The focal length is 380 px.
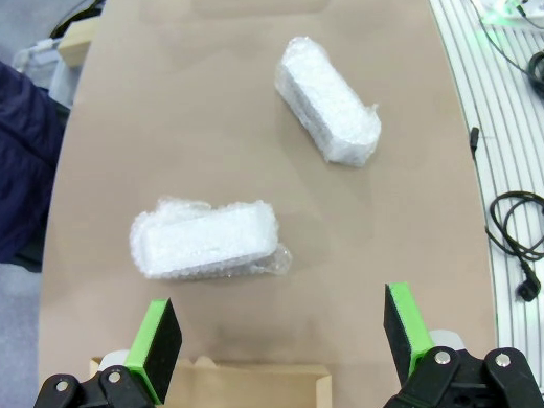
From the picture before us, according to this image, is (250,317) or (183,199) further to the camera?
(183,199)

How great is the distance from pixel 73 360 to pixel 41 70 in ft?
6.162

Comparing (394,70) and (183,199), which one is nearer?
(183,199)

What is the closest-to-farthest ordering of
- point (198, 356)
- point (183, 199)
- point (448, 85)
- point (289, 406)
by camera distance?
point (289, 406)
point (198, 356)
point (183, 199)
point (448, 85)

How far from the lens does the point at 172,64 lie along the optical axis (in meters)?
0.550

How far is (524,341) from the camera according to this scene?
1.680 feet

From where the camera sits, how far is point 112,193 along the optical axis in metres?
0.489

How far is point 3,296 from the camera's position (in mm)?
1420

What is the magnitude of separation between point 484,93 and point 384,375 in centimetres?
57.5

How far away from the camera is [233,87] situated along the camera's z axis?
20.84 inches

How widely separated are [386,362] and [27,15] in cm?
271.3

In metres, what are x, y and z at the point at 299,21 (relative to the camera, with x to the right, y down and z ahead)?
(0.044, -0.293, 0.563)

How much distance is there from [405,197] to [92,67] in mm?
529

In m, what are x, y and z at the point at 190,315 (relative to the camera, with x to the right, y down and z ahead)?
(-0.097, 0.134, 0.436)

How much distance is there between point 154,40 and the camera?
22.42 inches

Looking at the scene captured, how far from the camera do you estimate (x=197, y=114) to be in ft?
1.701

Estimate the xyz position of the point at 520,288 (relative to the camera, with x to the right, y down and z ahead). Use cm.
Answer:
(41.1, 14.2, 52.7)

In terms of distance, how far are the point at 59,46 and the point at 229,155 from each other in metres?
1.481

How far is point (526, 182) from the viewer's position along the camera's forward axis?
0.596m

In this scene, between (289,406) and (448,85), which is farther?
(448,85)

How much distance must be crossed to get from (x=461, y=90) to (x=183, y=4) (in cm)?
54.9

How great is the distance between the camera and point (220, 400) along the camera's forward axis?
401 millimetres

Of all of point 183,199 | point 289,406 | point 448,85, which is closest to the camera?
point 289,406
